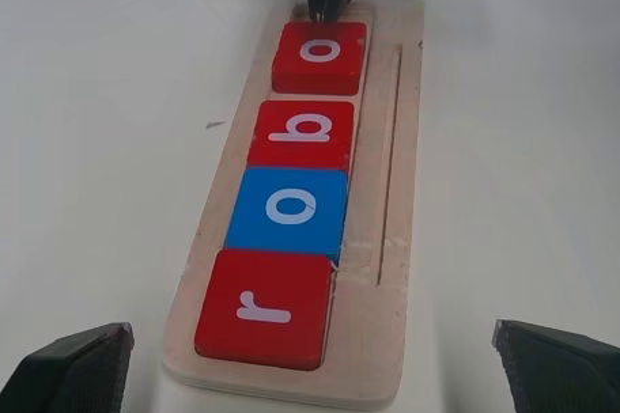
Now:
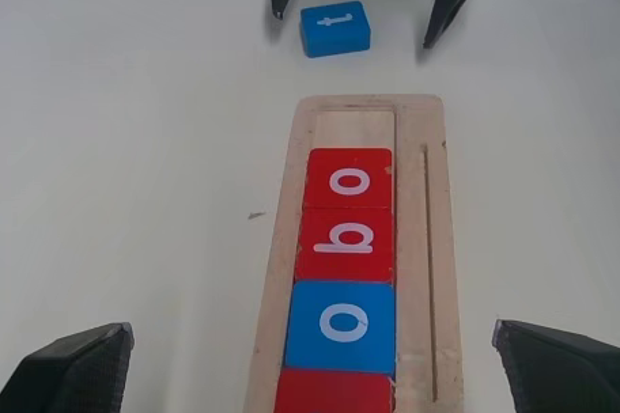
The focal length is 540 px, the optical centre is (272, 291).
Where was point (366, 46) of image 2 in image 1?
out of view
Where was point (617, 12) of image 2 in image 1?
out of view
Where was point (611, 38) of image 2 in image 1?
out of view
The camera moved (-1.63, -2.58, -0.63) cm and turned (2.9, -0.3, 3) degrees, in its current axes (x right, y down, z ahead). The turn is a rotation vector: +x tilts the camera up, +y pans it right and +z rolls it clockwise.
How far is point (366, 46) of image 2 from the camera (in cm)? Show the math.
Same point in image 1: out of view, so can't triangulate
Depth by eye ≈ 25.7 cm
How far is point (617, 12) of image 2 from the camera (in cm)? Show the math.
Same point in image 1: out of view, so can't triangulate
Depth by eye ≈ 25.3 cm
